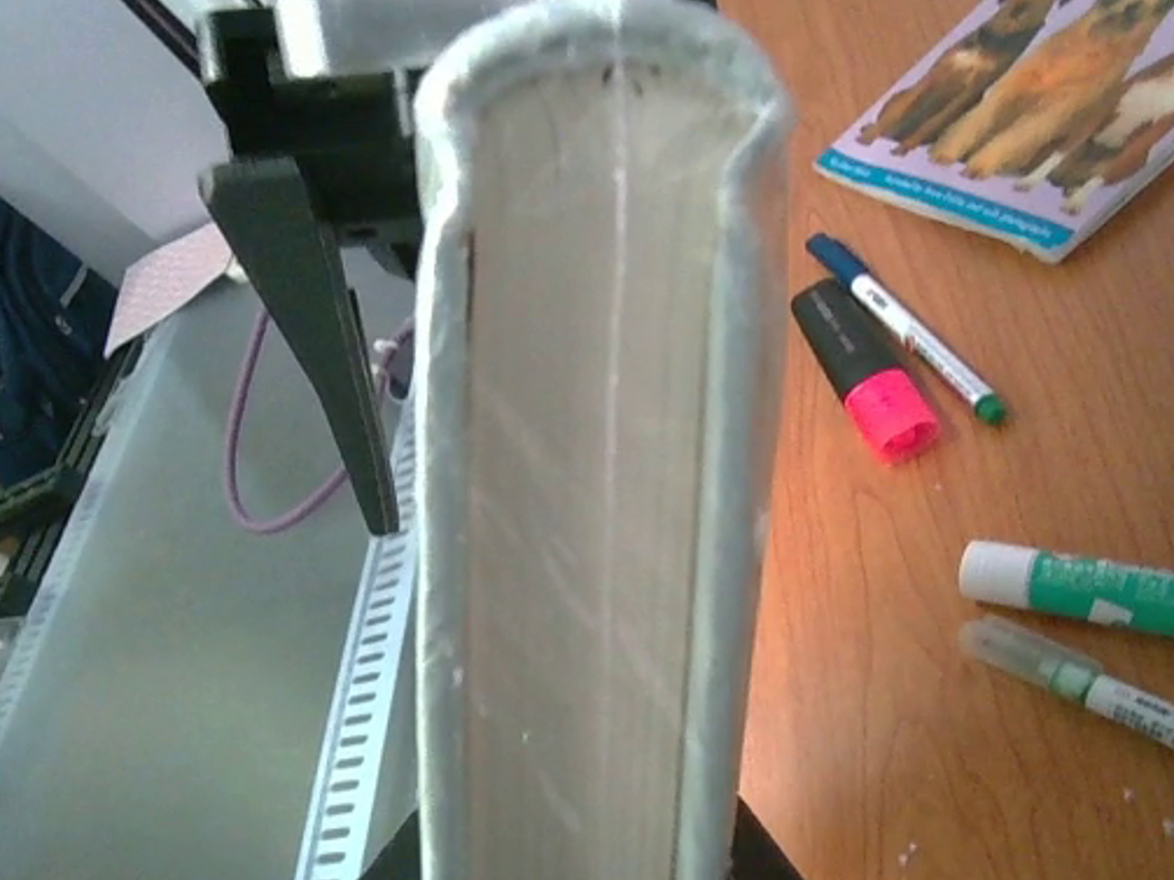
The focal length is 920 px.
Would the pink highlighter make it through a 40 mm-wide passage? Answer yes or no.

Yes

Give the depth of the pink highlighter relative to the camera.

363 mm

closest to cam between the glue stick and the dog booklet?

The glue stick

How far away from the viewer does the book sit?

53 mm

